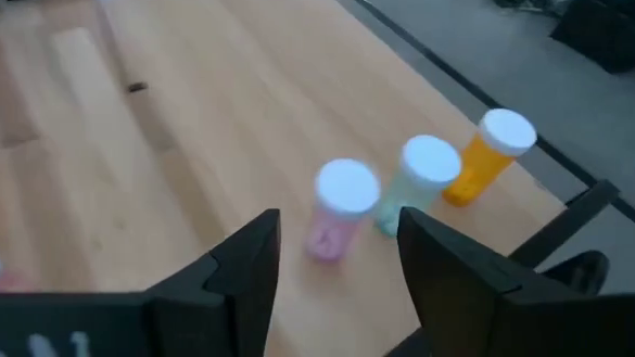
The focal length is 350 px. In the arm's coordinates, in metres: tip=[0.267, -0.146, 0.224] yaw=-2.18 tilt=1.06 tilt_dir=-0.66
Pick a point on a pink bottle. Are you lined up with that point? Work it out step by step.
Pink bottle: pixel (334, 211)
Going straight down, the gripper lands at: (313, 310)
Error right in the picture ≈ 0.003 m
Error up in the picture ≈ 0.022 m
Picture right, in the arm's axes = (cos(yaw), sin(yaw)) = (cos(-2.18), sin(-2.18)) = (-0.572, -0.820)
Picture up, in the arm's axes = (-sin(yaw), cos(yaw)) = (0.820, -0.572)
Move = error right * picture right + error up * picture up = 0.003 * (-0.572, -0.820) + 0.022 * (0.820, -0.572) = (0.016, -0.015) m
Goal = tip + move = (0.267, -0.146) + (0.016, -0.015) = (0.283, -0.161) m
Length of the move = sqrt(0.016^2 + (-0.015)^2) = 0.022 m
Lined up (within 0.02 m)? 0.022 >= 0.02, so no
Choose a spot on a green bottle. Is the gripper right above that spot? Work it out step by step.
Green bottle: pixel (417, 183)
Going straight down, the gripper lands at: (313, 310)
Error right in the picture ≈ 0.041 m
Error up in the picture ≈ 0.039 m
Picture right, in the arm's axes = (cos(yaw), sin(yaw)) = (cos(-2.18), sin(-2.18)) = (-0.572, -0.820)
Picture up, in the arm's axes = (-sin(yaw), cos(yaw)) = (0.820, -0.572)
Move = error right * picture right + error up * picture up = 0.041 * (-0.572, -0.820) + 0.039 * (0.820, -0.572) = (0.009, -0.056) m
Goal = tip + move = (0.267, -0.146) + (0.009, -0.056) = (0.276, -0.202) m
Length of the move = sqrt(0.009^2 + (-0.056)^2) = 0.057 m
Lined up (within 0.02 m)? 0.057 >= 0.02, so no
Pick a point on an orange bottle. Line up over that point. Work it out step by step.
Orange bottle: pixel (489, 156)
Going straight down, the gripper lands at: (313, 310)
Error right in the picture ≈ 0.088 m
Error up in the picture ≈ 0.065 m
Picture right, in the arm's axes = (cos(yaw), sin(yaw)) = (cos(-2.18), sin(-2.18)) = (-0.572, -0.820)
Picture up, in the arm's axes = (-sin(yaw), cos(yaw)) = (0.820, -0.572)
Move = error right * picture right + error up * picture up = 0.088 * (-0.572, -0.820) + 0.065 * (0.820, -0.572) = (0.003, -0.109) m
Goal = tip + move = (0.267, -0.146) + (0.003, -0.109) = (0.270, -0.255) m
Length of the move = sqrt(0.003^2 + (-0.109)^2) = 0.109 m
Lined up to begin with (within 0.02 m)? 0.109 >= 0.02, so no
